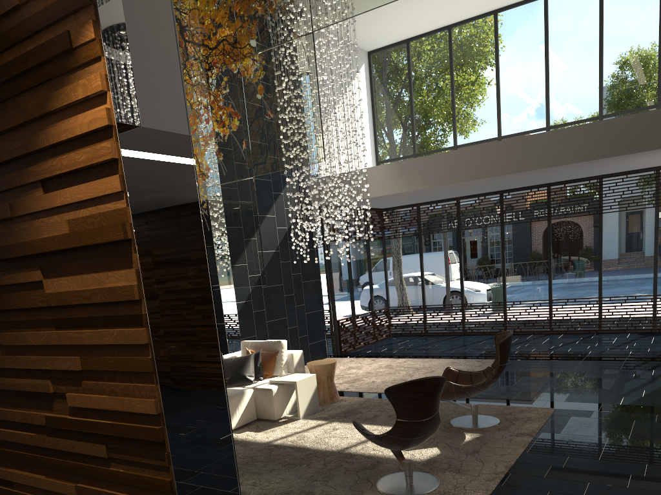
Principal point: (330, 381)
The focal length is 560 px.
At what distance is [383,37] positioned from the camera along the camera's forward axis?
1083cm

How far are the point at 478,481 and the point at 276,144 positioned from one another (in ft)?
9.25

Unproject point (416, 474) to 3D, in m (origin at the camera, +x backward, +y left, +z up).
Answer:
(-4.49, -0.69, -0.75)

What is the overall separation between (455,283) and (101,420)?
10438 mm

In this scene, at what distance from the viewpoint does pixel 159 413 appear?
1831mm

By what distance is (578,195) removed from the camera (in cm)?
1004

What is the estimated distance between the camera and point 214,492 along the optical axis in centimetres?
206

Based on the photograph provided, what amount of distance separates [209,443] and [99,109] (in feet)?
3.71

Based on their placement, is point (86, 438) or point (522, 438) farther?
point (522, 438)

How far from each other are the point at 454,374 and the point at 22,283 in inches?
180

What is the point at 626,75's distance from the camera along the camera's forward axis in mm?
9256

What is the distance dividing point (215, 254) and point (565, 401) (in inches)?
179

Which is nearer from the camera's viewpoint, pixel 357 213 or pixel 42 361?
pixel 42 361

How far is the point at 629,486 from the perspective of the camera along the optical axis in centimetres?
393

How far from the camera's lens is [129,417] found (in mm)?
1933

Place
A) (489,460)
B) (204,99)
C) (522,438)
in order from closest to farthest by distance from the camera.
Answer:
(204,99) → (489,460) → (522,438)

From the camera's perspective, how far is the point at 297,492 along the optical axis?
14.4ft

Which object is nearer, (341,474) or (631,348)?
(341,474)

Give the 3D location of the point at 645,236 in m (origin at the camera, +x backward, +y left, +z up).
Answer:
(-9.63, -5.45, 2.50)

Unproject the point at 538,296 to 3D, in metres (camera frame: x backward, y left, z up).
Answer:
(-10.79, -4.04, 1.65)

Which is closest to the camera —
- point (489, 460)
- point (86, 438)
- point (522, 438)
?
point (86, 438)

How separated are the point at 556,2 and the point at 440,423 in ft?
30.3

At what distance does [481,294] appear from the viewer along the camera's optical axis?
448 inches
